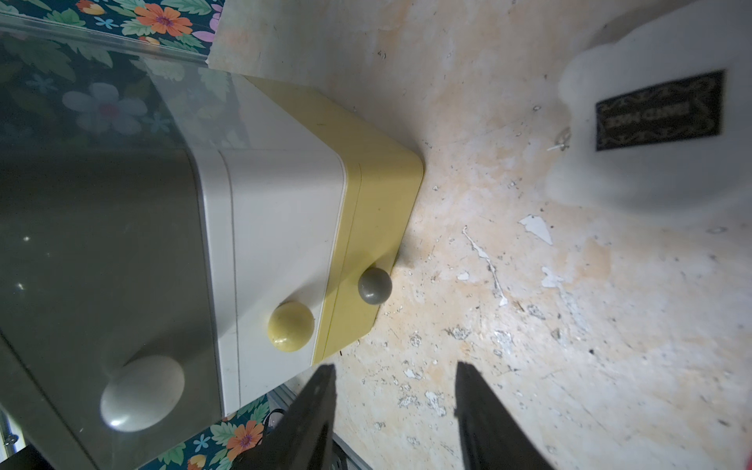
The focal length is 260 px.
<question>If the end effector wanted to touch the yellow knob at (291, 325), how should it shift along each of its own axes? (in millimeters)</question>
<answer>left: 62 mm, down: 37 mm, forward: 60 mm</answer>
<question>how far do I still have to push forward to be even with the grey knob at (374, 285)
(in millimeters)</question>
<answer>107 mm</answer>
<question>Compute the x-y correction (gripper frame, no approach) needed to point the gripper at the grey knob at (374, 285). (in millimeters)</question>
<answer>left: 12 mm, down: 43 mm</answer>
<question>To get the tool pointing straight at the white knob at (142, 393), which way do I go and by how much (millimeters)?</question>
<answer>left: 113 mm, down: 28 mm</answer>
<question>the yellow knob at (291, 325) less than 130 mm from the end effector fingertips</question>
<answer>yes</answer>
